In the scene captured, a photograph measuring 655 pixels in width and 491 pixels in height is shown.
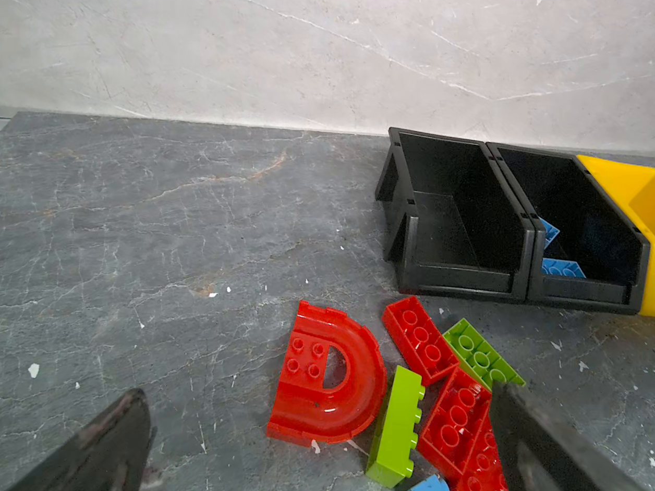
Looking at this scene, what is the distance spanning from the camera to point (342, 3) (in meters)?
0.438

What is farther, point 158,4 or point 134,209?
point 158,4

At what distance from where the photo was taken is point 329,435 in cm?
24.9

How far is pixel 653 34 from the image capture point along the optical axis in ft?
1.739

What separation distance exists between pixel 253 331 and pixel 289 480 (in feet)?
0.340

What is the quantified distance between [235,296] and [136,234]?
0.120 meters

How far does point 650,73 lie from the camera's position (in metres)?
0.577

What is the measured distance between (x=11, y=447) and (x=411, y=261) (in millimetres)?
304

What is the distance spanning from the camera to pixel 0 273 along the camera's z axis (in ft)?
0.977

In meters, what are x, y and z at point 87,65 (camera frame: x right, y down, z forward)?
(-0.319, -0.223, 0.444)

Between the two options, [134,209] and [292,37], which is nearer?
[134,209]

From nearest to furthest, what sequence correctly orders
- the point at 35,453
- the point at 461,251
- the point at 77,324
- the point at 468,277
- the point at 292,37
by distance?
1. the point at 35,453
2. the point at 77,324
3. the point at 468,277
4. the point at 461,251
5. the point at 292,37

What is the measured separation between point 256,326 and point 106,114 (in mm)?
397

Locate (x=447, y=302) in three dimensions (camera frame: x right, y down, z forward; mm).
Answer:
(119, 52, 355)

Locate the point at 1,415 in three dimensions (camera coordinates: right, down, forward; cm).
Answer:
(-21.3, 10.3, 23.8)

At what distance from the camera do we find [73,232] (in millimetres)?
336

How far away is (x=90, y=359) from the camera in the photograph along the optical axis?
26.8cm

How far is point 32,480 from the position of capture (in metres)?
0.067

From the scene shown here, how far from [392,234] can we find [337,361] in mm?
128

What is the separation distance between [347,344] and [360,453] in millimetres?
71

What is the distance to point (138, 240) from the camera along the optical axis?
0.342 meters

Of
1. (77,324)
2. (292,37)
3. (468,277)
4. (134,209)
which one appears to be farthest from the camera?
(292,37)
